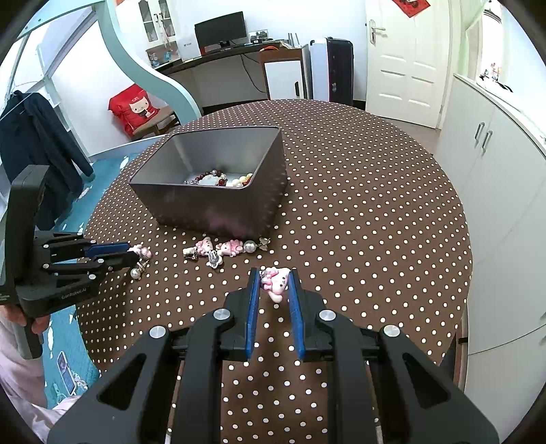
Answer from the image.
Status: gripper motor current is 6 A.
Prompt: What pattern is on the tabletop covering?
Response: White polka dots on brown

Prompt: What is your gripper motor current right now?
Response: My gripper motor current is 6 A.

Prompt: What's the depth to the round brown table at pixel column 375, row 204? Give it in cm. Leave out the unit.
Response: 20.6

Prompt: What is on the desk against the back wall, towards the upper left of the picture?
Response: A computer monitor

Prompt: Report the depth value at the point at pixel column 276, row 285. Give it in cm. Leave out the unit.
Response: 12.1

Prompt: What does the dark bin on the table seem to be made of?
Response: Plastic

